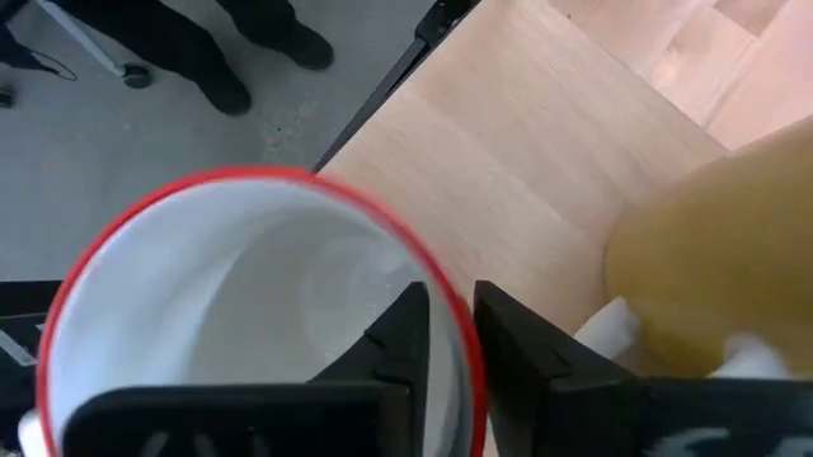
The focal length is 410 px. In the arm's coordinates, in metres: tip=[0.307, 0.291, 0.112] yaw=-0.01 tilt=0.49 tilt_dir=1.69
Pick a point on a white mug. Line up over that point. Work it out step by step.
White mug: at (238, 278)
Spot straight below the gripper: (454, 299)
Gap right in the image ≈ -0.069 m
Gap up in the image ≈ 0.004 m
Image right, in the arm's axes = (cos(yaw), sin(yaw)) = (cos(-0.01), sin(-0.01)) = (1.000, -0.010)
Image up, in the arm's axes = (-sin(yaw), cos(yaw)) = (0.010, 1.000)
Move = gap right · image right + gap up · image up = -0.069 · (1.000, -0.010) + 0.004 · (0.010, 1.000) = (-0.069, 0.005) m
Goal = tip + move = (0.307, 0.291) + (-0.069, 0.005) = (0.238, 0.296) m
Distance to move = √((-0.069)² + 0.005²) = 0.069 m
Already lined up (within 0.02 m)? 0.069 ≥ 0.02, so no
